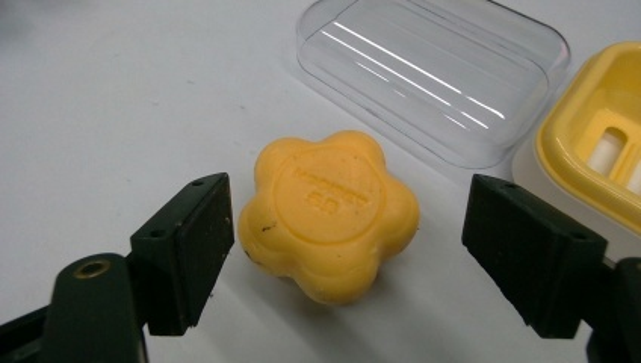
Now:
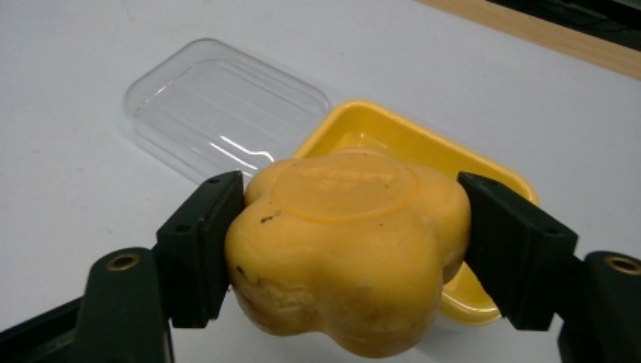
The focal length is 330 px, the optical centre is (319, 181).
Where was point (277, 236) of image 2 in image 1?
moved
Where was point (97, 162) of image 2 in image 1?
[262, 100]
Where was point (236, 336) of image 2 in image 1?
[473, 347]
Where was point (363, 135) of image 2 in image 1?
[623, 95]
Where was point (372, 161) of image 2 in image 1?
moved
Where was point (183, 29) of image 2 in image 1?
out of view
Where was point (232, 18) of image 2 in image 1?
out of view
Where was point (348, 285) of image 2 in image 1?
moved
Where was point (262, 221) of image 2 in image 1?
moved
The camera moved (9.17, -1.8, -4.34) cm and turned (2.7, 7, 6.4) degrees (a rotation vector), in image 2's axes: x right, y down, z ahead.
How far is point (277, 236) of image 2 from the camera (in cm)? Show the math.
Match in image 1: it moved, so can't triangulate
Estimated depth: about 7.2 cm
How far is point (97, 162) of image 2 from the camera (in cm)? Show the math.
Match in image 1: (262, 100)
Lens distortion: small
Without the rotation = (262, 100) rotated by (-2.7, -7, -6.4) degrees = (212, 123)
Shift in x = 212 - 97 = 115 px
Pixels from centre = 212 - 319 = -107 px
Depth = (focal length * move right - pixels from centre * move ahead) / shift = (330 * 9.17 - (-107) * (-4.34)) / 115 = (3026.1 - 464.38) / 115 = 2561.72 / 115 = 22.3 cm
